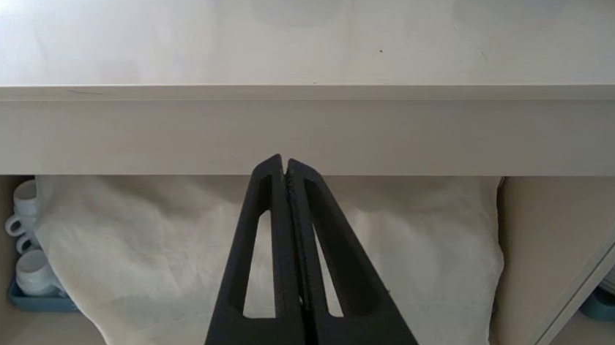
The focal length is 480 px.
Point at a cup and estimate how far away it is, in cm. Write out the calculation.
Pixel: (36, 278)
Opposite edges: (23, 255), (45, 296)
Size in the image = √((45 - 23)² + (296 - 255)²) = 47 px
Physical size ≈ 7.6 cm
Distance = focal length × physical size / size in the image = 480 × 7.6 / 47 = 77.6 cm
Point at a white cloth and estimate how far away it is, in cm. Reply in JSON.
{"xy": [134, 229], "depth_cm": 70.9}
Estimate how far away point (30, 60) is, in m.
0.424
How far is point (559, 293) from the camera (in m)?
0.588
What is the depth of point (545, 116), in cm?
39.5
